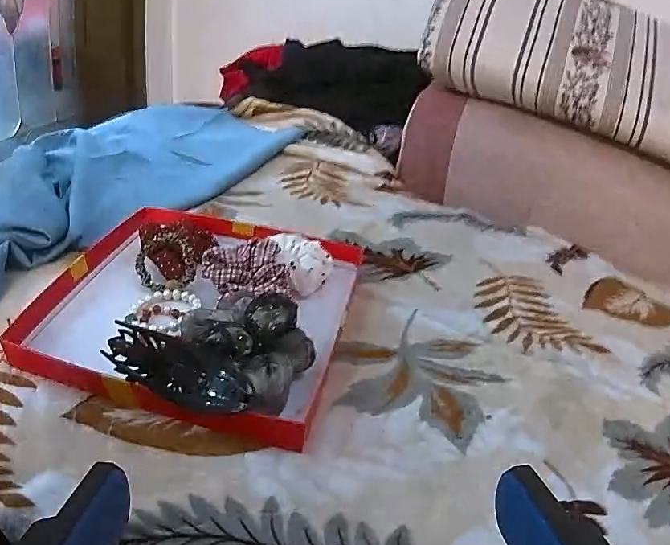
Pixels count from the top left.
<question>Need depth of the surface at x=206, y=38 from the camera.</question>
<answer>124.9 cm</answer>
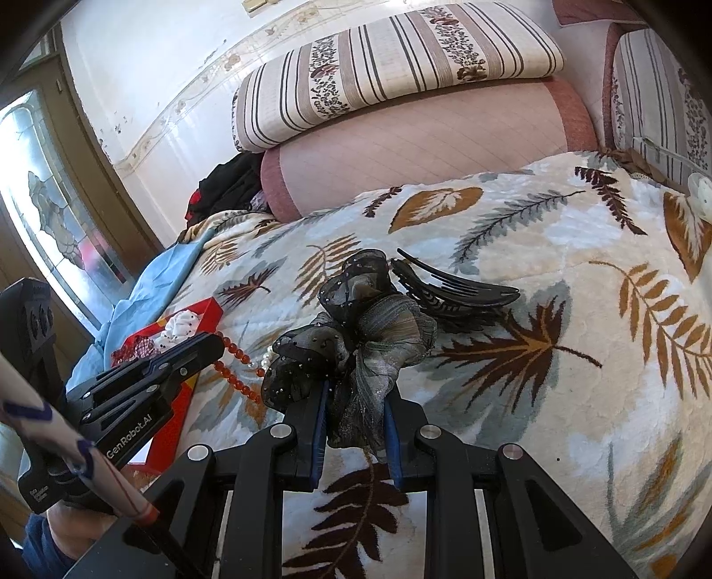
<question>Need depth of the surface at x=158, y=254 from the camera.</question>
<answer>110.4 cm</answer>
